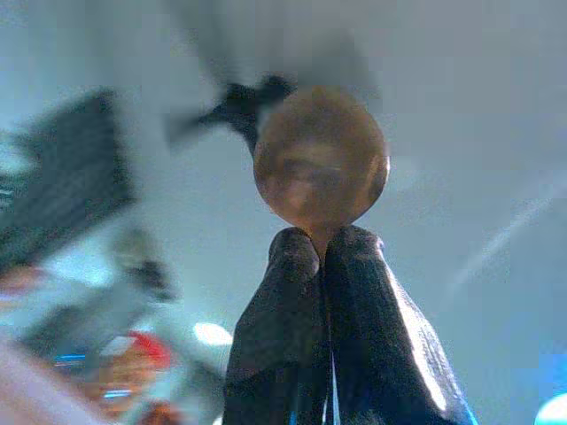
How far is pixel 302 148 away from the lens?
0.100 meters

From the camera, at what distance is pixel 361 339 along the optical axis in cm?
6.0

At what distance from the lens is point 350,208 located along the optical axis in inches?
3.90

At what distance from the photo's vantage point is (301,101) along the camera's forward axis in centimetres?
9.8

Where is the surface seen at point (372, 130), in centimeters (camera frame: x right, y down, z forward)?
(2.4, -2.3, 10.0)

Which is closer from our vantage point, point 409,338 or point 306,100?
point 409,338

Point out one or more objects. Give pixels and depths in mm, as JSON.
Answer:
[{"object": "coppery spoon", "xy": [322, 168], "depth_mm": 100}]

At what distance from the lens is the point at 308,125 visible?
0.098 metres

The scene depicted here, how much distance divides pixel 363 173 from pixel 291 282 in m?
0.043

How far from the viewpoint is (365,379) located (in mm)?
57

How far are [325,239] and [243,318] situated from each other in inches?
1.37

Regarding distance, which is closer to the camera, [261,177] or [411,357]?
[411,357]

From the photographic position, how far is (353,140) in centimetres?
9.9

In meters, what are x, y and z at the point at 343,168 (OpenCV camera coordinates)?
(0.016, -0.012, 0.099)

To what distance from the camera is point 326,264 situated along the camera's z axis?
82 millimetres

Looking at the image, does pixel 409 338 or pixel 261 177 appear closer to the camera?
pixel 409 338

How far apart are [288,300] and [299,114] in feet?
0.175
